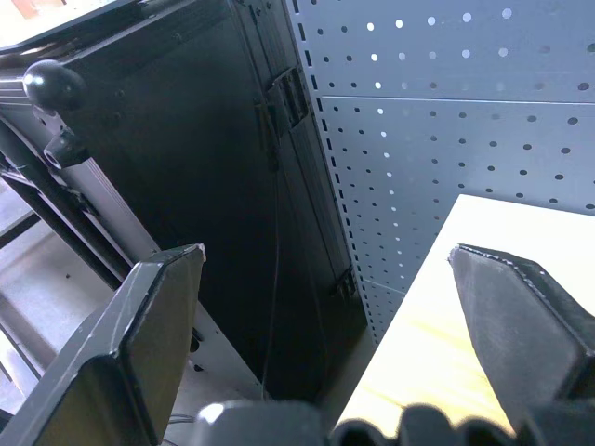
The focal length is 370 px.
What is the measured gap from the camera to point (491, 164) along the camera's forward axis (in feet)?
1.118

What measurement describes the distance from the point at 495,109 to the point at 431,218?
0.582ft

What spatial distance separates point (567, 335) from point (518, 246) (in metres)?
0.288

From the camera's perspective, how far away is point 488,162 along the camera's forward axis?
341 millimetres

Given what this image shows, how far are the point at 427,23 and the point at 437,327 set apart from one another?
248 mm

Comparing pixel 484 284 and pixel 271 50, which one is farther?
pixel 271 50

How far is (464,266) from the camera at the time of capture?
0.097 meters

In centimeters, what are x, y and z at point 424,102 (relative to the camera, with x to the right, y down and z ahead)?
(12.5, -12.0, 35.7)

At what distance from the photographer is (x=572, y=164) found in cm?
29.3

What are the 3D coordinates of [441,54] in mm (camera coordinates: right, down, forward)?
(125, -148, 314)

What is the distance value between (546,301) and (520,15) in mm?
276

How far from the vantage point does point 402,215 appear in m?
0.499

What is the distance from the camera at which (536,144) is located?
0.985ft

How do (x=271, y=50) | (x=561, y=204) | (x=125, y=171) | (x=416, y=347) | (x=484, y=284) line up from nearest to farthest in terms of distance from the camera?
(x=484, y=284), (x=416, y=347), (x=561, y=204), (x=125, y=171), (x=271, y=50)

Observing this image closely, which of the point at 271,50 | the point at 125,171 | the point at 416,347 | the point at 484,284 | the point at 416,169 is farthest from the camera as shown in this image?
the point at 271,50

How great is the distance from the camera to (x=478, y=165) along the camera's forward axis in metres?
0.351

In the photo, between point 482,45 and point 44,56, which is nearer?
point 482,45

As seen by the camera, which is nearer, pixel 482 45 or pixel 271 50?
pixel 482 45

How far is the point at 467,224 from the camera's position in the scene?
0.352m

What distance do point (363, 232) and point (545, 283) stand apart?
520 mm

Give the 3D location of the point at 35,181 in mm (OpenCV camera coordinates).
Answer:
(-356, -59, 493)

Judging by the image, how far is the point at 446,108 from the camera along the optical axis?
1.129 ft

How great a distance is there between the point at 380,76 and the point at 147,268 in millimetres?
354
